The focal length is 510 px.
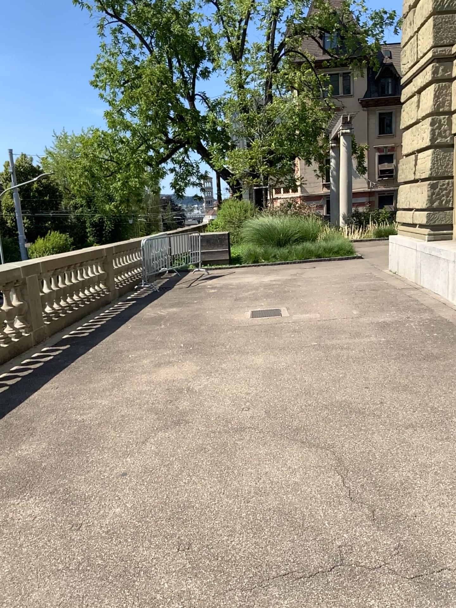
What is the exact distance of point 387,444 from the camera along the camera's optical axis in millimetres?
3145

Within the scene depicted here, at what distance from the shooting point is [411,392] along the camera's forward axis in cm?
391

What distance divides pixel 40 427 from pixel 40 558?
1.65 m

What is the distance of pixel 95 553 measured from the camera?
7.86 feet

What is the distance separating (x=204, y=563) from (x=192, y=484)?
2.24 ft

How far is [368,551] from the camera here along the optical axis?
2230 millimetres

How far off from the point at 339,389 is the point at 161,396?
4.90ft

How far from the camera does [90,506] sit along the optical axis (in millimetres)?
2801

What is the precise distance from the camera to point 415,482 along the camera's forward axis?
2711 mm

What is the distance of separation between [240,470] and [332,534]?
78 cm

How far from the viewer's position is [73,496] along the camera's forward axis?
9.55ft

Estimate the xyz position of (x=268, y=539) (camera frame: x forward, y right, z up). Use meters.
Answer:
(2.37, 0.19, -1.13)

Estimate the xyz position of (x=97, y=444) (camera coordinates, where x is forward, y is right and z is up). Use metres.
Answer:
(3.54, -0.90, -1.02)

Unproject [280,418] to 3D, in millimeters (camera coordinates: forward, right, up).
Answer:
(3699, 388, -880)

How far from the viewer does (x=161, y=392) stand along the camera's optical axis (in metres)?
4.45

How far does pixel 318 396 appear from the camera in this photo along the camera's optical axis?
4.02 metres
